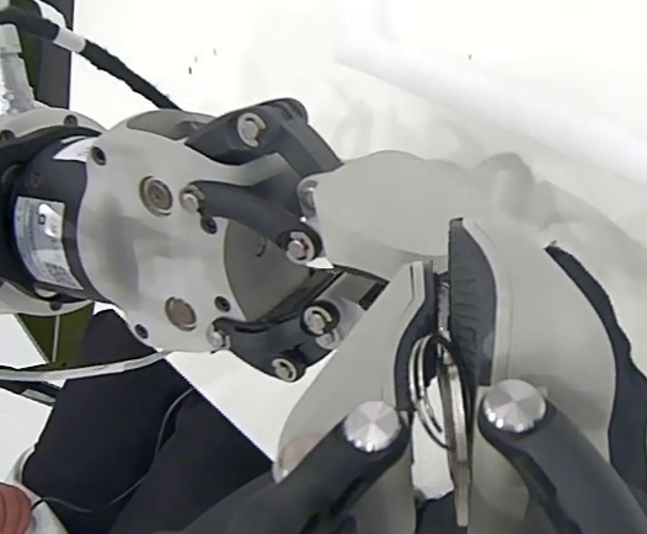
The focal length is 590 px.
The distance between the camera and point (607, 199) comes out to 221 mm.
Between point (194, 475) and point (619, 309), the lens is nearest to point (619, 309).
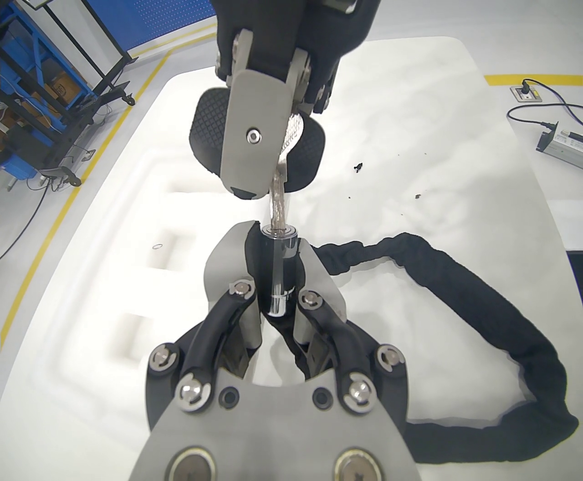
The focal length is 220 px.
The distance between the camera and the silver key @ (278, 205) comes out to 106 mm.
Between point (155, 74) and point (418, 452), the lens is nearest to point (418, 452).
